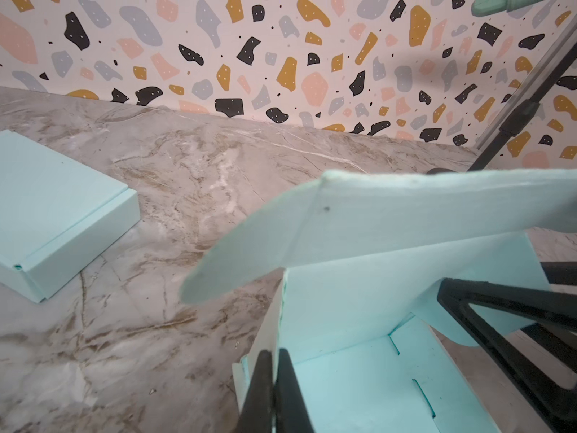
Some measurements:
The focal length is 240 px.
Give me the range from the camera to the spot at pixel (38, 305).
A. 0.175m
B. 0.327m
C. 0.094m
A

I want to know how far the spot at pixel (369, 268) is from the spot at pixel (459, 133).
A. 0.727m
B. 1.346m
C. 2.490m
A

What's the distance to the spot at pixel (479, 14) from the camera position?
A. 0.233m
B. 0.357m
B

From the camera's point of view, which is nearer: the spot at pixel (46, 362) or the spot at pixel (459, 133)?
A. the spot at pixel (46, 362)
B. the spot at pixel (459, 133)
A

